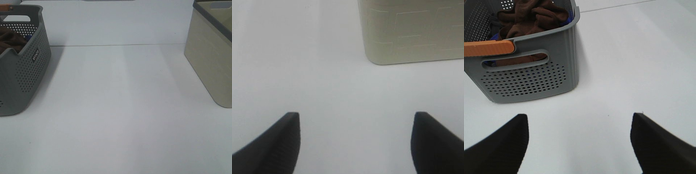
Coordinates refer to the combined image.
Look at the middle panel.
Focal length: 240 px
which nearer the spot at <446, 71> or the beige bin @ <429, 21>:
the beige bin @ <429, 21>
which nearer the spot at <274, 24> or the spot at <254, 128>:
the spot at <254, 128>
which nearer the spot at <343, 74> or the spot at <399, 30>:
the spot at <399, 30>
